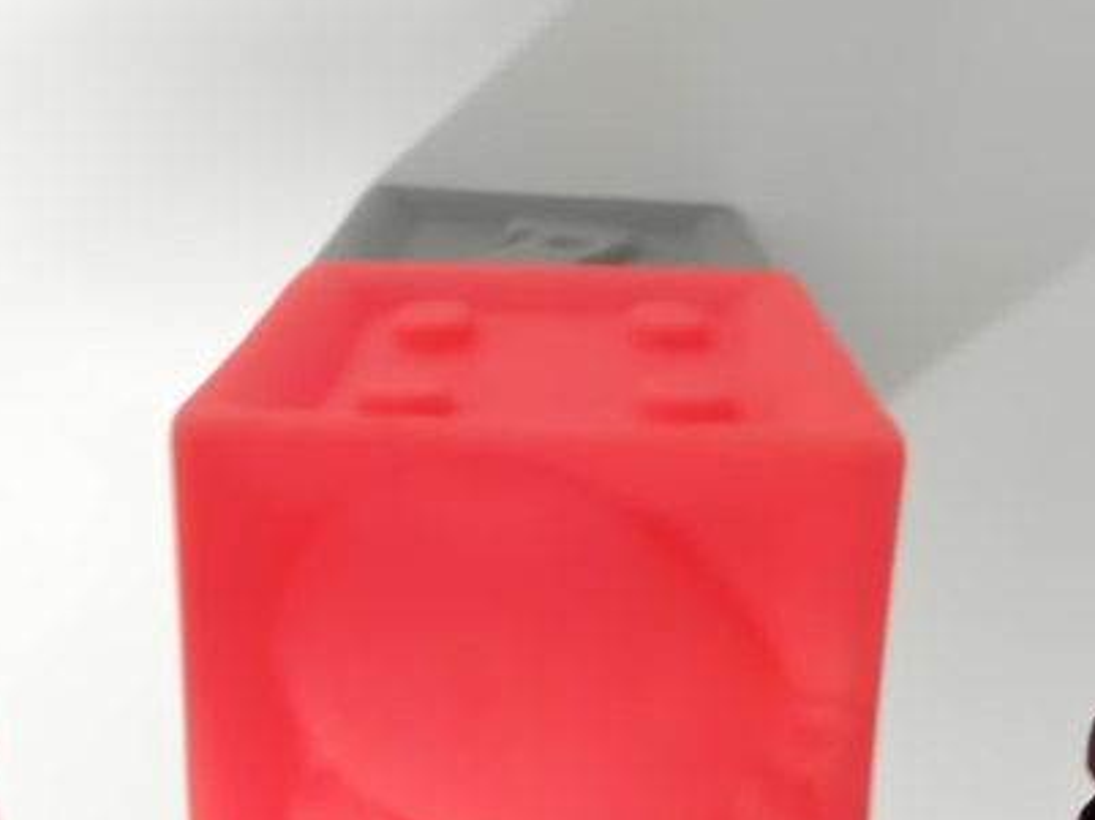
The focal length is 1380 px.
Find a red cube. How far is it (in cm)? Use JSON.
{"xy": [540, 532], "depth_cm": 10.2}
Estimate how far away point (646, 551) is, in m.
0.103
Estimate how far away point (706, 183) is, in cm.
20.2
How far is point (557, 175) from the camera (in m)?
0.201
